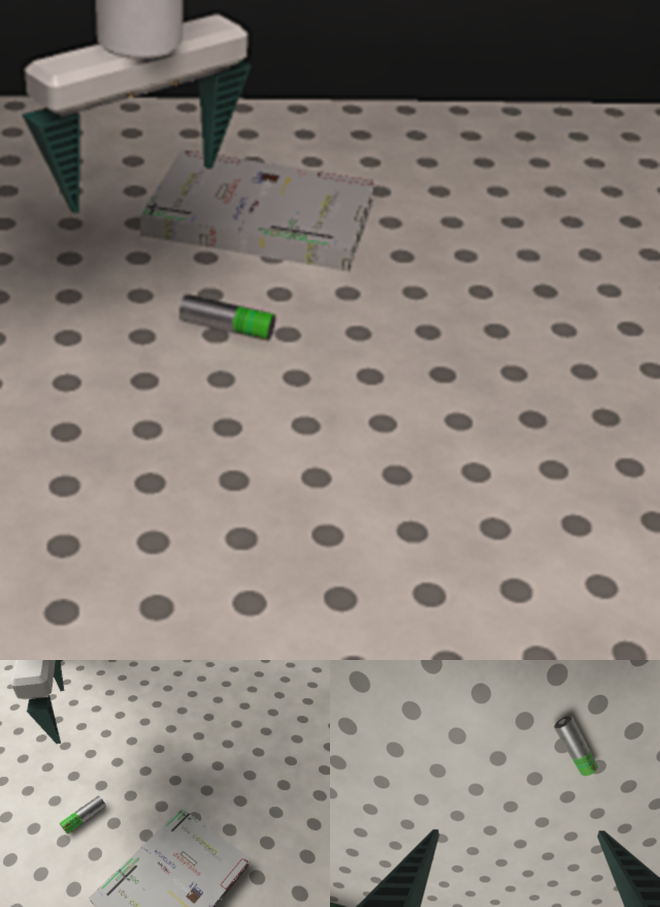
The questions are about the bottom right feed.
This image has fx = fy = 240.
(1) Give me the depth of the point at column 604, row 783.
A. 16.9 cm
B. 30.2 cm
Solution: B
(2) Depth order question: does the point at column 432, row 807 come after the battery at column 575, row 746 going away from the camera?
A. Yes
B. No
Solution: A
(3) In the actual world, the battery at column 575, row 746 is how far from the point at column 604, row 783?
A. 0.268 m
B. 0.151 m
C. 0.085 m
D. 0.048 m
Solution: C
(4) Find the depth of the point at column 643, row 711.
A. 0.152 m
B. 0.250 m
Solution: B
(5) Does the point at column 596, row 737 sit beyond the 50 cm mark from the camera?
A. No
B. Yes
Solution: A
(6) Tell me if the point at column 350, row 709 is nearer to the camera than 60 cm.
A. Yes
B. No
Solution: A
